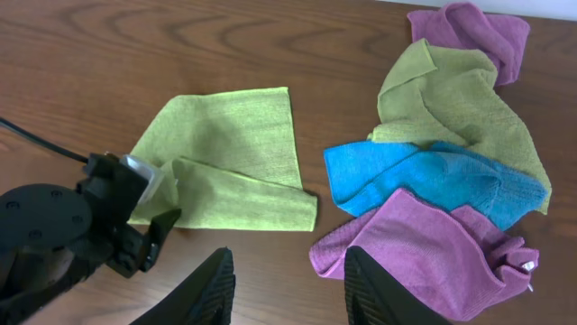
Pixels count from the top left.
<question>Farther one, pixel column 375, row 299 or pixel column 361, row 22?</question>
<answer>Pixel column 361, row 22 sits farther back.</answer>
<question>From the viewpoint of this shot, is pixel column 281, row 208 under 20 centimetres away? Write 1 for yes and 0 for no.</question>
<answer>0</answer>
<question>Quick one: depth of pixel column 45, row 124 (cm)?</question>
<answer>Looks like 46.7 centimetres.</answer>
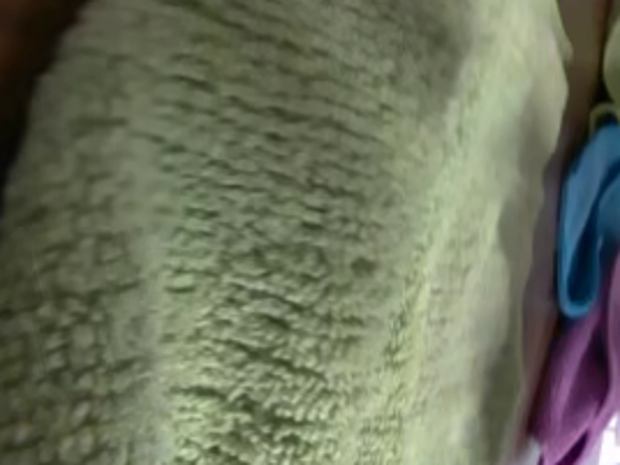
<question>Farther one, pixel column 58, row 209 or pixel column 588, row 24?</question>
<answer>Pixel column 588, row 24 sits farther back.</answer>
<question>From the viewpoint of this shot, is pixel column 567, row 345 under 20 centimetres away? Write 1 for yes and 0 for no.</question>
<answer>0</answer>
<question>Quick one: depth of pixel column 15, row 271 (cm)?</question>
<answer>Looks like 8.1 centimetres.</answer>
